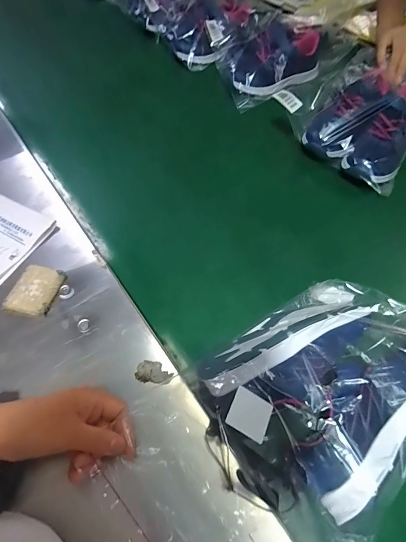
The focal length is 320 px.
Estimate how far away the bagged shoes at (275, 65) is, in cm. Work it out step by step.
Edge pixels: (221, 78), (321, 32)
True span ~ 23.1 cm
Span in the image = sqrt((321 - 221)**2 + (78 - 32)**2) = 110 px
Distance from the camera = focal length * true span / span in the image = 320 * 23.1 / 110 = 67.2 cm
